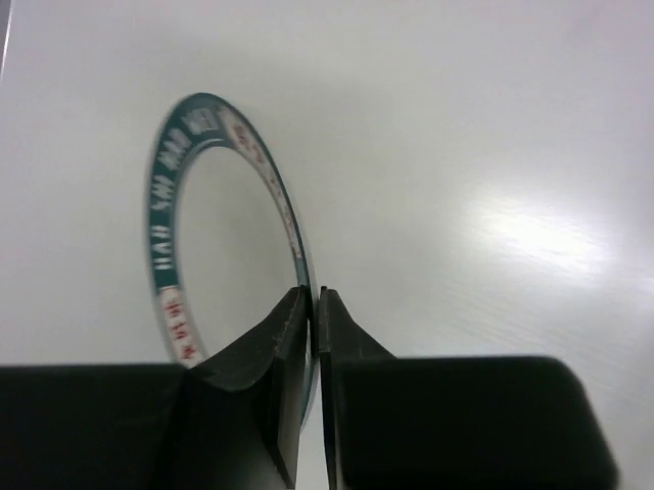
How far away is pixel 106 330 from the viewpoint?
0.280 m

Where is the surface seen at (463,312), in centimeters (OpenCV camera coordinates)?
(7.3, 3.7, 21.9)

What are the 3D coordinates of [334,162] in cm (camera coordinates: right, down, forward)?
(0.2, -4.6, 22.0)

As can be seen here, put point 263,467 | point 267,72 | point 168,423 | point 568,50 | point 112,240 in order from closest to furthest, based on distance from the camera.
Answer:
point 168,423
point 263,467
point 568,50
point 267,72
point 112,240

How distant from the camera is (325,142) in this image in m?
0.221

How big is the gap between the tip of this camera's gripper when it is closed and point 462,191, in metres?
0.108

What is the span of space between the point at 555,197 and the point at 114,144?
10.26 inches

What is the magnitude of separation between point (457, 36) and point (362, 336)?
17.3 cm

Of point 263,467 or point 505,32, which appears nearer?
point 263,467

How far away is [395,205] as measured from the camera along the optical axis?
21.7cm

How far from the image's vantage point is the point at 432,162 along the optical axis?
0.211 meters

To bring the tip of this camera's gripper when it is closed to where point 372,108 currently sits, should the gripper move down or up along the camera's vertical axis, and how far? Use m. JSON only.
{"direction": "up", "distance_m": 0.092}

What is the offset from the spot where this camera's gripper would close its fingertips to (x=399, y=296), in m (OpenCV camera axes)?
(0.045, 0.010, 0.074)

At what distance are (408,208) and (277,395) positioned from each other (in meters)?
0.164

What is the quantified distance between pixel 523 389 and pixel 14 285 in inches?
14.25

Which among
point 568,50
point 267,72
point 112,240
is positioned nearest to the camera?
point 568,50

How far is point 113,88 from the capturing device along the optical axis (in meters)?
0.249

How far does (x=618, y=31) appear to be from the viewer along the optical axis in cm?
18.4

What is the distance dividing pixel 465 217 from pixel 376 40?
0.104m

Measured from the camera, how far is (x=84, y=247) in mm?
273

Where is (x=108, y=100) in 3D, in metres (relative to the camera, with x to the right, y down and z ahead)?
(-0.140, -0.092, 0.251)

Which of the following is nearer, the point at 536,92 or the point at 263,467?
the point at 263,467

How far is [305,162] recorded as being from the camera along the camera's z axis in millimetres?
224

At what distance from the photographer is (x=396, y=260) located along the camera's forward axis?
22.1 cm

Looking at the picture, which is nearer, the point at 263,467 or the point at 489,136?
the point at 263,467

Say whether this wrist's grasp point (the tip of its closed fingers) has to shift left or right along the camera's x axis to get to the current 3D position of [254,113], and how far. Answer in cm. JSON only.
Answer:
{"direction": "left", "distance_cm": 3.7}

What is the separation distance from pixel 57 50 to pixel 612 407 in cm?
39.0
